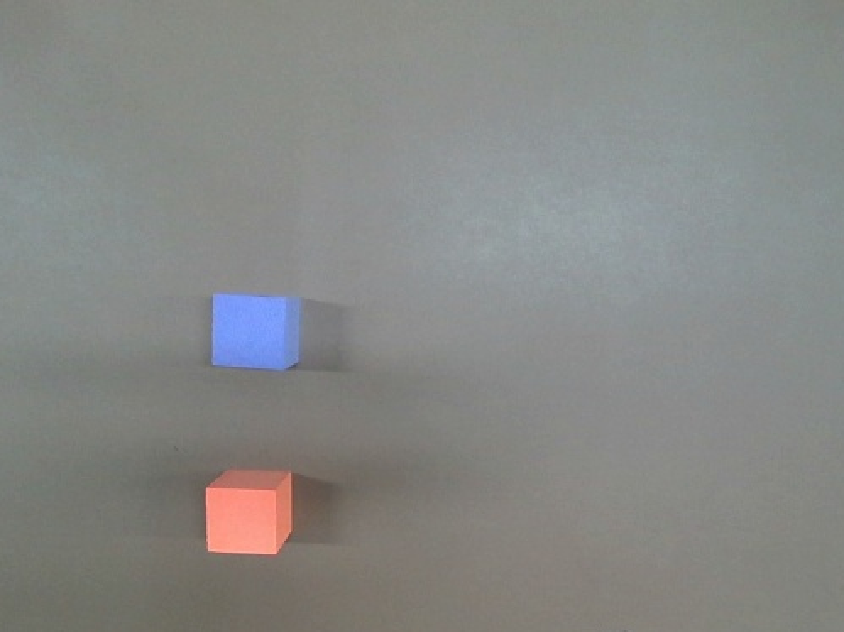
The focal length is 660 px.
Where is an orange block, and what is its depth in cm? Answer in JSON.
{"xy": [249, 502], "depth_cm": 57.5}
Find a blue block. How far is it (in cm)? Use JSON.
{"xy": [256, 328], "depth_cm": 54.4}
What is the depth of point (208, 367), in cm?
61.1
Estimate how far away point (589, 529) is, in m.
0.639
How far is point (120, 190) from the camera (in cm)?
58.0
